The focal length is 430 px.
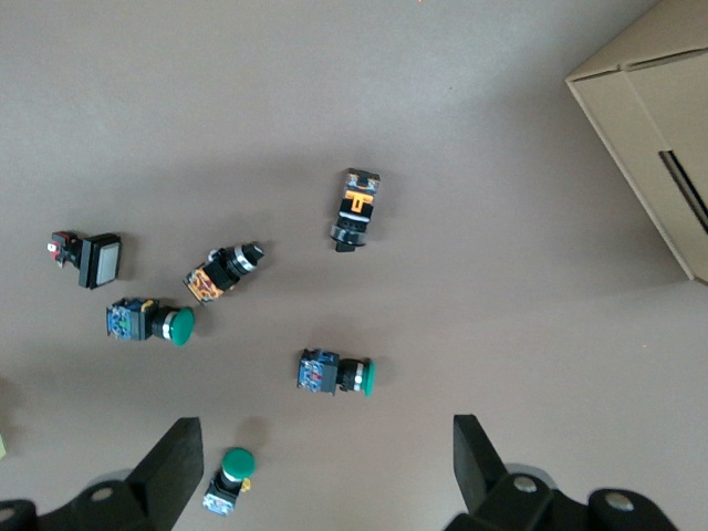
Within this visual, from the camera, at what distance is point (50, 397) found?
48.9 cm

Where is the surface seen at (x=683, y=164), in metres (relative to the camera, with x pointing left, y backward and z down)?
(-0.234, -0.304, -0.074)

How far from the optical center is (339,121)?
1.277 feet

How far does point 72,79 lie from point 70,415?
0.370m

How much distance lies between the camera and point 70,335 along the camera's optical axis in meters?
0.463

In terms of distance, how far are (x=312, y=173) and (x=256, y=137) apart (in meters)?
0.061

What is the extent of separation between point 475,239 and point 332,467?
31.7 cm

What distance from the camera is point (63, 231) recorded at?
42.1 cm

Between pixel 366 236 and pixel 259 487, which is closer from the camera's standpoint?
pixel 366 236

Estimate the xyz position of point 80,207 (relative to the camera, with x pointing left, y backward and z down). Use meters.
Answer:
(0.273, -0.419, -0.059)

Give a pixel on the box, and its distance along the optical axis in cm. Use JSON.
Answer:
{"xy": [653, 123], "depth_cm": 30.1}

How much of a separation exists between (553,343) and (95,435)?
53.6cm

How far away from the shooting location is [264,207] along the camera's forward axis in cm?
41.5

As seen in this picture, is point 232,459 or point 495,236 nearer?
point 495,236

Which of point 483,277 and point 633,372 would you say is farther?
point 633,372

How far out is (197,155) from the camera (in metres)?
0.401

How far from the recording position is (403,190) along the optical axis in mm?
407

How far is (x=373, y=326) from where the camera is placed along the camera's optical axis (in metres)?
0.452
